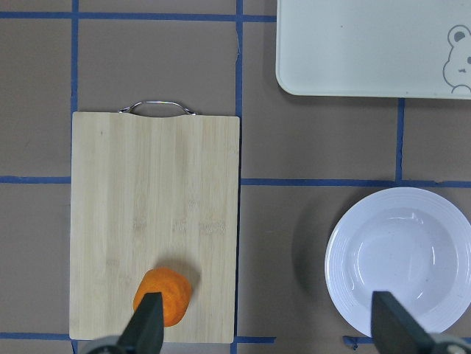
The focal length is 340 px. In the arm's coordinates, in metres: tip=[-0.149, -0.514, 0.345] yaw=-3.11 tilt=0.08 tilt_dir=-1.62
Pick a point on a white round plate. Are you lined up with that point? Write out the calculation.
White round plate: at (401, 243)
Going straight down, the gripper lands at: (244, 209)
Offset right in the picture ≈ 0.233 m
Offset up in the picture ≈ -0.053 m
Picture right, in the arm's axes = (cos(yaw), sin(yaw)) = (cos(-3.11), sin(-3.11)) = (-1.000, -0.032)
Picture up, in the arm's axes = (-sin(yaw), cos(yaw)) = (0.032, -1.000)
Move = offset right × picture right + offset up × picture up = 0.233 × (-1.000, -0.032) + (-0.053) × (0.032, -1.000) = (-0.235, 0.046) m
New position = tip + move = (-0.149, -0.514) + (-0.235, 0.046) = (-0.384, -0.468) m
Length of the move = √((-0.235)² + 0.046²) = 0.239 m
Lined up (within 0.02 m)? 0.239 ≥ 0.02, so no
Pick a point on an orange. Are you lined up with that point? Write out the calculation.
Orange: at (164, 280)
Going straight down, the gripper lands at: (244, 209)
Offset right in the picture ≈ -0.110 m
Offset up in the picture ≈ -0.087 m
Picture right, in the arm's axes = (cos(yaw), sin(yaw)) = (cos(-3.11), sin(-3.11)) = (-1.000, -0.032)
Picture up, in the arm's axes = (-sin(yaw), cos(yaw)) = (0.032, -1.000)
Move = offset right × picture right + offset up × picture up = -0.110 × (-1.000, -0.032) + (-0.087) × (0.032, -1.000) = (0.107, 0.091) m
New position = tip + move = (-0.149, -0.514) + (0.107, 0.091) = (-0.042, -0.423) m
Length of the move = √(0.107² + 0.091²) = 0.140 m
Lined up (within 0.02 m)? 0.140 ≥ 0.02, so no
